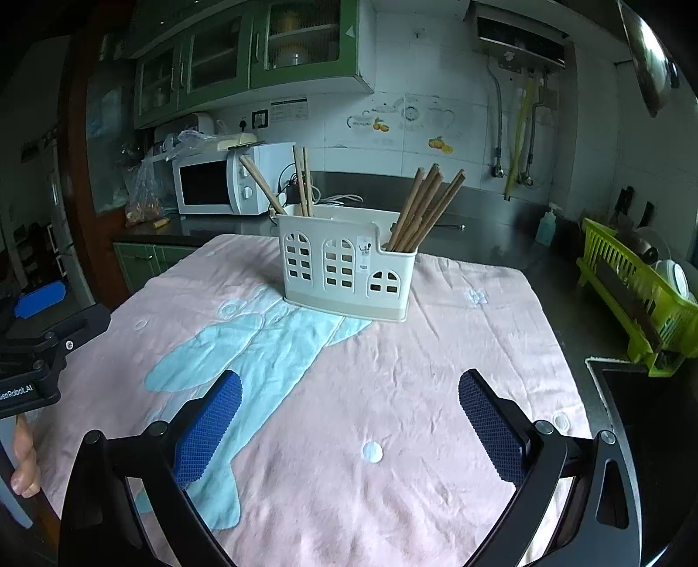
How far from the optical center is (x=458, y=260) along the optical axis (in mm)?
621

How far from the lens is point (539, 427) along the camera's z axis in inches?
2.43

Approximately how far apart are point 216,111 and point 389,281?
49.30 inches

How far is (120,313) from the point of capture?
14.54 inches

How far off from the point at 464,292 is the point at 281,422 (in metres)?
0.375

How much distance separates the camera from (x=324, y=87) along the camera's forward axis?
0.758 meters

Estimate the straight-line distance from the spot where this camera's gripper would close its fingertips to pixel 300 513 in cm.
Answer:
15.4

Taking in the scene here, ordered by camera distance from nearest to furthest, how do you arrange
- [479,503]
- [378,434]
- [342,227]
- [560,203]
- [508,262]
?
1. [479,503]
2. [378,434]
3. [342,227]
4. [508,262]
5. [560,203]

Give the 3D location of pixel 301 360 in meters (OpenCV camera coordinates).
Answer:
(-0.057, 0.078, 0.319)

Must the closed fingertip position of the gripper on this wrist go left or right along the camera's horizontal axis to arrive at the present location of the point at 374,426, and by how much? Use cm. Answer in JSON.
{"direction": "right", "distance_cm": 2.5}

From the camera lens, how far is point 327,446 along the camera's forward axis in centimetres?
22.5

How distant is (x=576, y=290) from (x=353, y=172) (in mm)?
934

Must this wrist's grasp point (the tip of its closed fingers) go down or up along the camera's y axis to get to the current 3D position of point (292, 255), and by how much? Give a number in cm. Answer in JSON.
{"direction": "up", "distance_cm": 9.5}

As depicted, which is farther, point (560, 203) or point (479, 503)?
point (560, 203)

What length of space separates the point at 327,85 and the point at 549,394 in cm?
102.7

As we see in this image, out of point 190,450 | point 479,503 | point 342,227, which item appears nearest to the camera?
point 190,450

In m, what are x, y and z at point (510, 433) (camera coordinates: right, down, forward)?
(0.050, 0.043, 0.064)

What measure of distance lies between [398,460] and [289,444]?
0.104 m

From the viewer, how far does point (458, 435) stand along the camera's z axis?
23.0 centimetres

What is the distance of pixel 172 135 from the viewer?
0.913m

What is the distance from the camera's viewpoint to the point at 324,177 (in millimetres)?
1070

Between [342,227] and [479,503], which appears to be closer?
[479,503]

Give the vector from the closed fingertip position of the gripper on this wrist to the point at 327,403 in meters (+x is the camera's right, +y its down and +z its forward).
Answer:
(-0.022, 0.076, 0.138)

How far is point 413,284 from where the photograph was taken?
473 mm

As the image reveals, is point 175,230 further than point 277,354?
Yes

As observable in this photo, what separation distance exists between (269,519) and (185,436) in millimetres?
173

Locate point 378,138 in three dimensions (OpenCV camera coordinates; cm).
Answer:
(12.0, -63.6, 94.4)
